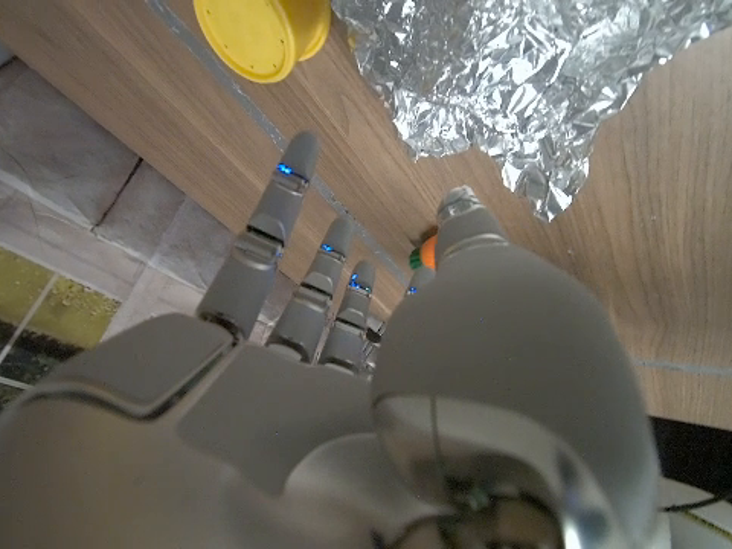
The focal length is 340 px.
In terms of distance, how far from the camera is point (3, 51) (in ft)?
1.32

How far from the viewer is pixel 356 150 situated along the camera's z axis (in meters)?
0.33

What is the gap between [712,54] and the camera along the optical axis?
18.8cm

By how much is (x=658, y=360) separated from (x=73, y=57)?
773 mm

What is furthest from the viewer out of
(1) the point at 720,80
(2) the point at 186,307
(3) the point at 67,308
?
(2) the point at 186,307

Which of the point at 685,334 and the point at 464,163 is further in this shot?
the point at 685,334

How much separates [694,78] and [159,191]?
590 millimetres

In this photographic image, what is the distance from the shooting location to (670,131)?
8.89 inches

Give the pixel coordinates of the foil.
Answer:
(549, 77)

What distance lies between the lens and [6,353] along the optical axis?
378mm

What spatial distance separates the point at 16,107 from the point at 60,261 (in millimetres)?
177

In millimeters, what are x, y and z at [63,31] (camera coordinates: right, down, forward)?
(-302, -223, 338)

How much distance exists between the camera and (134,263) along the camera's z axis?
0.48 metres

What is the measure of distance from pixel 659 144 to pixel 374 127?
0.672 ft

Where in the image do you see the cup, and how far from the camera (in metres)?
(263, 31), 0.215 metres

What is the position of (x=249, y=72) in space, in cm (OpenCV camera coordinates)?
(-8.4, -13.3, 24.4)

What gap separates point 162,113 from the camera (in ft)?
1.28

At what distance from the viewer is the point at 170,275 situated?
20.10 inches

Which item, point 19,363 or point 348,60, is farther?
point 19,363
